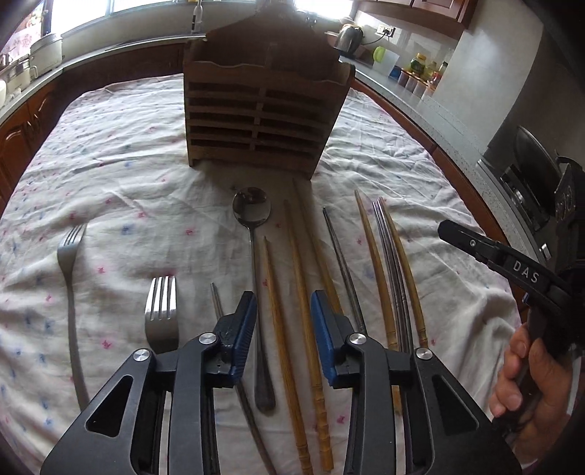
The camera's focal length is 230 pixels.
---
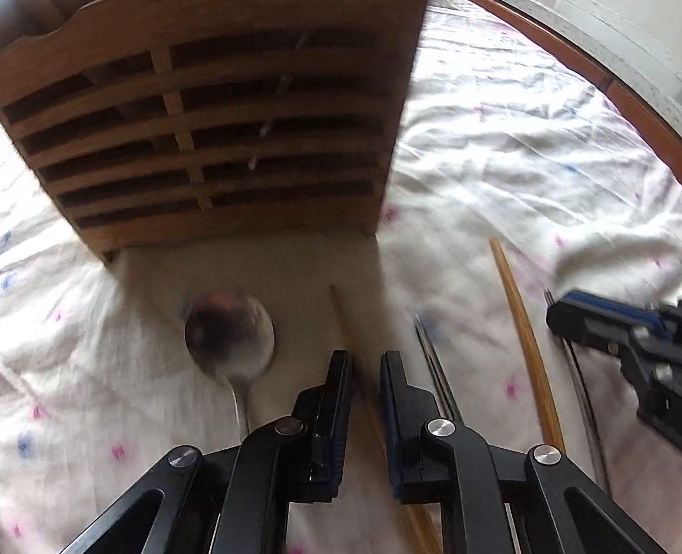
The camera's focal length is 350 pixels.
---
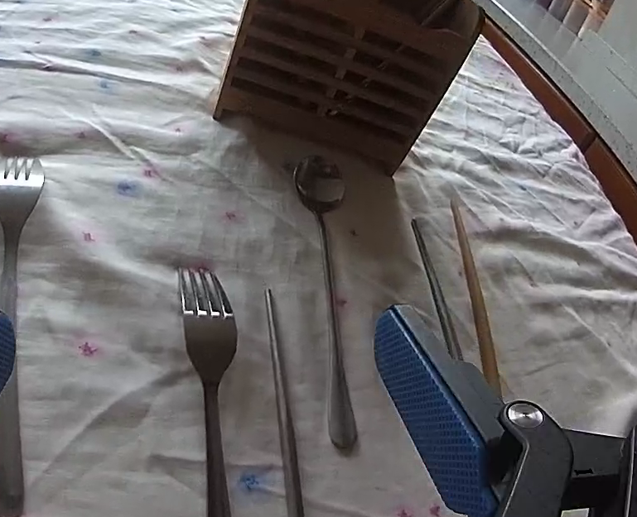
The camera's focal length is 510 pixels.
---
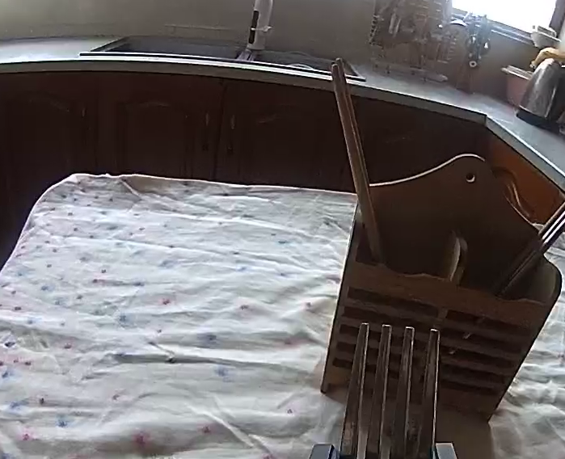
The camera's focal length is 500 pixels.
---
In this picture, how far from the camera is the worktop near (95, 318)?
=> 15.9 inches, roughly.
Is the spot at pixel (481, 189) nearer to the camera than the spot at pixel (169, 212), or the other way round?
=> That's the spot at pixel (481, 189).
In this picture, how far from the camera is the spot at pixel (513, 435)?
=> I'd estimate 13.3 inches.
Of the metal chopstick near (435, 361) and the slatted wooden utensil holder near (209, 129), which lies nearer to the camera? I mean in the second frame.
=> The slatted wooden utensil holder sits closer.
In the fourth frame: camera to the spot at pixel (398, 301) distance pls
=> It's roughly 12.6 inches from the lens.
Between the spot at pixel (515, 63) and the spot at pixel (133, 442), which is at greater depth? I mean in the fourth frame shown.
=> I think the spot at pixel (515, 63).
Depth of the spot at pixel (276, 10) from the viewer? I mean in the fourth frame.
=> Maybe 66.4 inches.
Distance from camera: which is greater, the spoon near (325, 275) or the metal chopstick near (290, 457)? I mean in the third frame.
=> The spoon sits farther back.
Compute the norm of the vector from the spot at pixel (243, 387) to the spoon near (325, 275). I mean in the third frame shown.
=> Just about 3.4 inches.
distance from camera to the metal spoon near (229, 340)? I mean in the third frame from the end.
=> Looks like 4.6 inches.
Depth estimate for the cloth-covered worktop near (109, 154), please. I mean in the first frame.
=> Somewhere near 8.3 inches.
